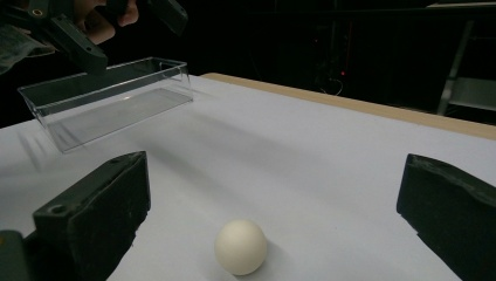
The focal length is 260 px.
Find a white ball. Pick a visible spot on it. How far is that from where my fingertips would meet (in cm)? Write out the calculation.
Where the fingertips would meet: pixel (267, 155), depth: about 11.2 cm
White ball: pixel (241, 240), depth: about 18.1 cm
Ahead = object depth - fingertip depth = 18.1 - 11.2 = 6.9 cm
Right of the fingertips: about -1.3 cm
Down from the fingertips: about 6.5 cm
Total distance = sqrt(ahead^2 + right^2 + down^2) = sqrt(6.9^2 + (-1.3)^2 + 6.5^2) = 9.6 cm
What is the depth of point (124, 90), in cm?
41.9
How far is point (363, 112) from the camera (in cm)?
41.5
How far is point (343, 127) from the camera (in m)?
0.382
